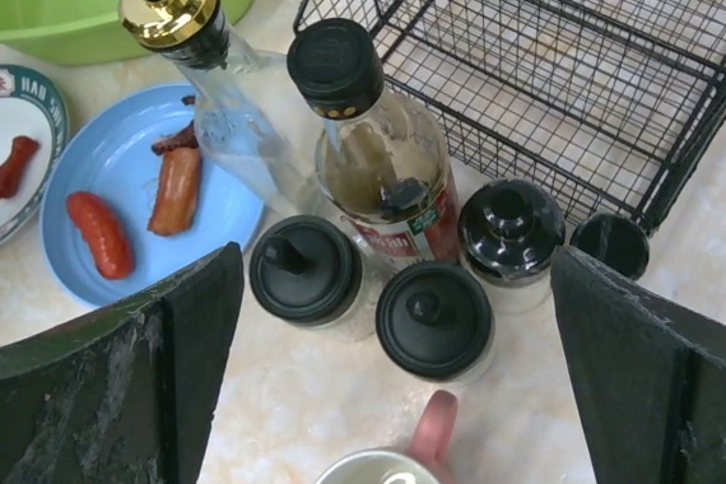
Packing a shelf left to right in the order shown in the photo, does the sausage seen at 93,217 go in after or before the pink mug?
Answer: before
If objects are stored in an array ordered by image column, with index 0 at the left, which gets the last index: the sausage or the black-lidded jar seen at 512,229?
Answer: the black-lidded jar
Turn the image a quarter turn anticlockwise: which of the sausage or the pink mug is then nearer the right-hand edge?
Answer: the pink mug
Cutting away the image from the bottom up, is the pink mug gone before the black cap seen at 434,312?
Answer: yes
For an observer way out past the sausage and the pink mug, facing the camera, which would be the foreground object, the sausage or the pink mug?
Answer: the sausage
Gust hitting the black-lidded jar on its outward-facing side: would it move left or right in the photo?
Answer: left
